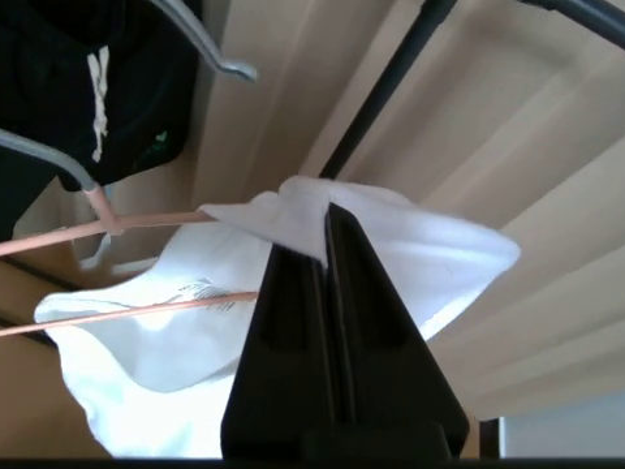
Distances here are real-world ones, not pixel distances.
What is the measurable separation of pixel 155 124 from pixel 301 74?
0.891 ft

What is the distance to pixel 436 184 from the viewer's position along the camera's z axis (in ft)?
2.500

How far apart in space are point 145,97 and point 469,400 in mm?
1330

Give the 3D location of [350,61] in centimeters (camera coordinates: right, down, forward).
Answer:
(5.5, -24.8, 60.7)

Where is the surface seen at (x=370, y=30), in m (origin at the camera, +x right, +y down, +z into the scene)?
(0.077, -0.272, 0.564)

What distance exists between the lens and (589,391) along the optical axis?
111.1cm

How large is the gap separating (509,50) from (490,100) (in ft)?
0.259

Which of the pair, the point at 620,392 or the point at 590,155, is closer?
the point at 590,155

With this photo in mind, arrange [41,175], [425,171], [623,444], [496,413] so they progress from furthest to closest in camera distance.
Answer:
[496,413]
[623,444]
[425,171]
[41,175]

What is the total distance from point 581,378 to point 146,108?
3.997ft

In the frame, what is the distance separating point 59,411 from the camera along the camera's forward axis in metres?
1.007

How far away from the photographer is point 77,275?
119.1 cm

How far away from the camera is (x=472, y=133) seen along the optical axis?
660 millimetres

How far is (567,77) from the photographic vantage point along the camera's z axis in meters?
0.554

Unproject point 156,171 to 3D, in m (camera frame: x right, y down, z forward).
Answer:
(-0.353, -0.143, 0.932)

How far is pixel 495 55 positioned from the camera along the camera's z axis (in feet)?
1.819

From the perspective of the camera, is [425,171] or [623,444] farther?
[623,444]

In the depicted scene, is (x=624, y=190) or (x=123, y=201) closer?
(x=624, y=190)

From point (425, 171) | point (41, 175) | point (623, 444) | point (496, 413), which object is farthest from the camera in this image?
point (496, 413)

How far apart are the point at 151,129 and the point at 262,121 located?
0.193 m

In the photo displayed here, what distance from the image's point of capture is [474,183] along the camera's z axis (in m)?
0.735

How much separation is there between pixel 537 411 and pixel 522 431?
0.077 metres

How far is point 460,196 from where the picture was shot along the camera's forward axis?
768 millimetres
